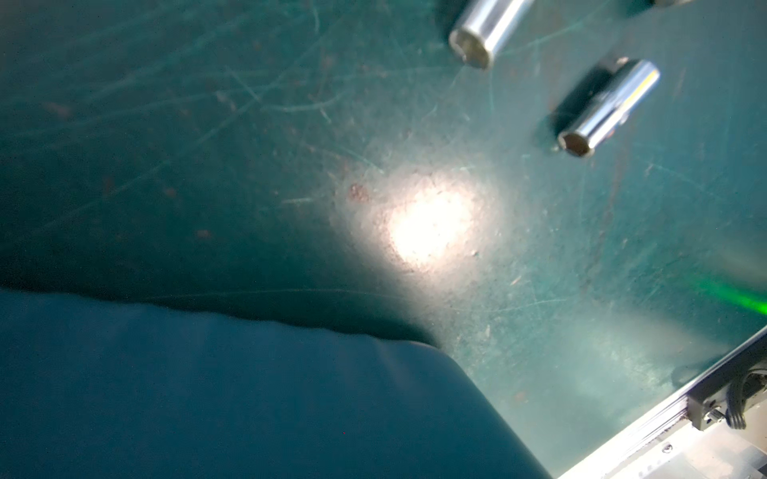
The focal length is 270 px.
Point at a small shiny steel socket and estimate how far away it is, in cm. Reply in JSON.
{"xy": [611, 105], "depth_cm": 8.1}
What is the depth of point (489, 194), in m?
0.089
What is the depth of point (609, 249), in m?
0.118
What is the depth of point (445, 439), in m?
0.068
